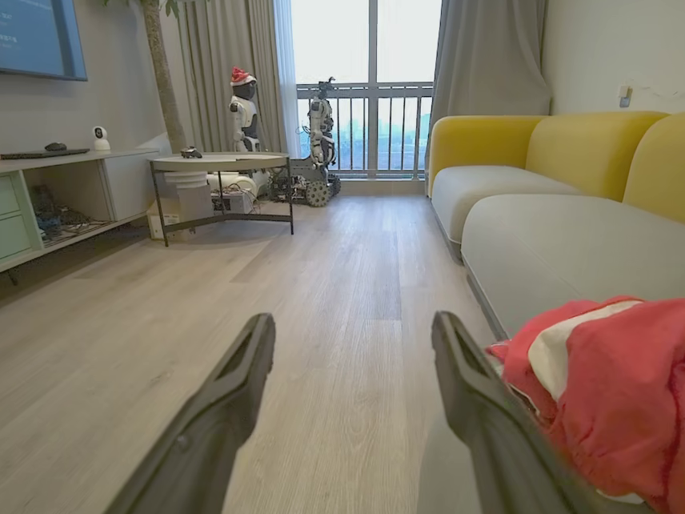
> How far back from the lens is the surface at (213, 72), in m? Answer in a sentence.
The depth of the surface at (213, 72) is 3.439 m.
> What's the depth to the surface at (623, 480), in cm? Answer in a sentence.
The surface at (623, 480) appears at a camera distance of 24.4 cm.
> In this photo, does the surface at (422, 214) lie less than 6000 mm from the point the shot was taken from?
Yes.
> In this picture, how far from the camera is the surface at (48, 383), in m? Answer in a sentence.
The z-distance from the camera to the surface at (48, 383) is 1.047 m.
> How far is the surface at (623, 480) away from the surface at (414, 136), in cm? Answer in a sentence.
Measured in 3D, the distance from the surface at (623, 480) to the surface at (414, 136) is 370.7 cm.
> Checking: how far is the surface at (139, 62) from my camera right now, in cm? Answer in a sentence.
In camera coordinates, the surface at (139, 62) has a depth of 288.4 cm.
